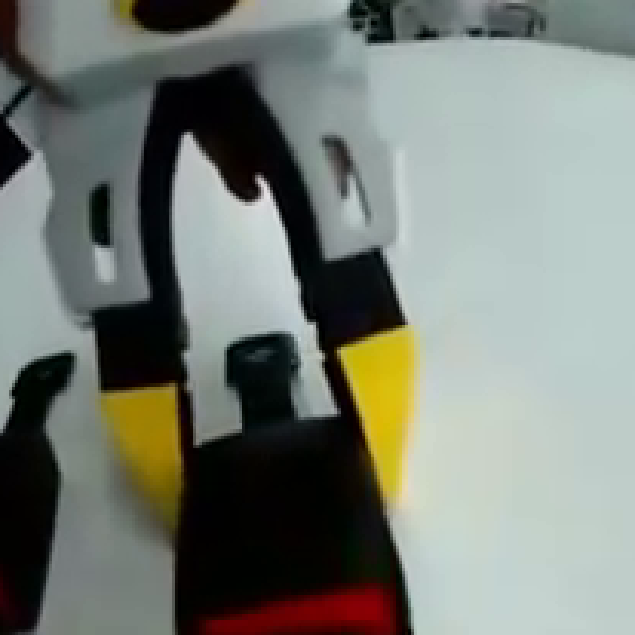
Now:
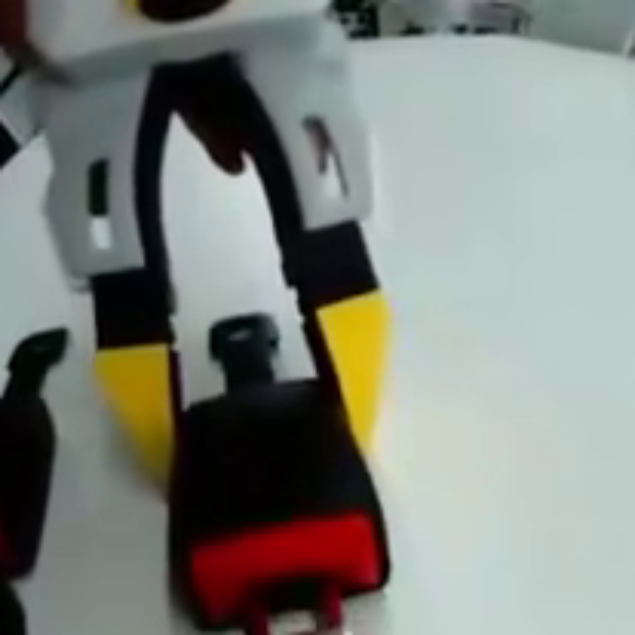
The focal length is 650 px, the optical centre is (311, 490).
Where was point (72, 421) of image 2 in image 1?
[76, 456]
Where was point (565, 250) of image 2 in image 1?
[594, 268]
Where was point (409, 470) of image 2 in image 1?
[436, 518]
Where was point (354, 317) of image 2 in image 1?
[377, 356]
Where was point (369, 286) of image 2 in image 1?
[394, 322]
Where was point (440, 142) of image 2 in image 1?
[459, 151]
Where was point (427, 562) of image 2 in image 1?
[456, 624]
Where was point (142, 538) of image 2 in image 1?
[148, 587]
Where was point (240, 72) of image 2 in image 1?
[253, 86]
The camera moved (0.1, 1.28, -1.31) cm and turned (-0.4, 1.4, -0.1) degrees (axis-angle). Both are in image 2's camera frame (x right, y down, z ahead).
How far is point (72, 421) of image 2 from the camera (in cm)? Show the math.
In image 1: (76, 456)
Lens distortion: too large to triangulate
Depth by eye ≈ 23.9 cm
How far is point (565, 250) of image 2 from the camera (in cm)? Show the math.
In image 1: (594, 268)
Lens distortion: too large to triangulate
Depth by eye ≈ 30.3 cm
